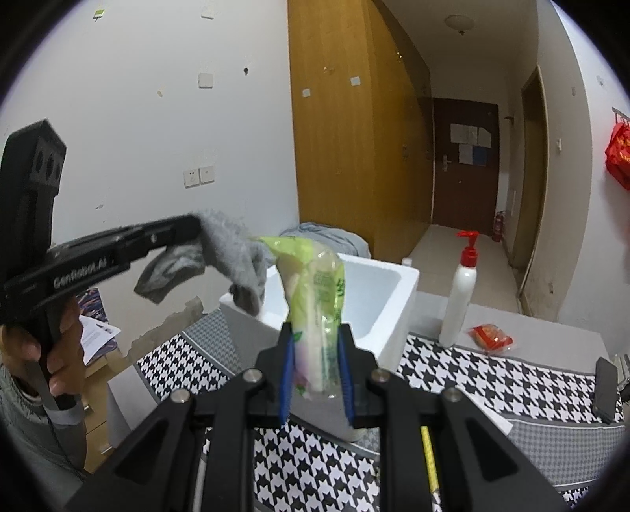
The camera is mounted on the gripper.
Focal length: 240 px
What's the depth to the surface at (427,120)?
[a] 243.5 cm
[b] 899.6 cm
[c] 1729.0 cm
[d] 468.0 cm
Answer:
a
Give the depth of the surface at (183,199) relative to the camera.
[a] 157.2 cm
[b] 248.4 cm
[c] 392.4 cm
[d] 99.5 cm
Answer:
d
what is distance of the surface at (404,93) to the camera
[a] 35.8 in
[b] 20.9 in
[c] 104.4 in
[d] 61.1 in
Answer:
d
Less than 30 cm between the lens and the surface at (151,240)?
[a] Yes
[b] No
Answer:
a
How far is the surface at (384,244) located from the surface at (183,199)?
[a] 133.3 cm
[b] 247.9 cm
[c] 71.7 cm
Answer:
a
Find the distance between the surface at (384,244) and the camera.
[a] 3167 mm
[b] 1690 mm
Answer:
b
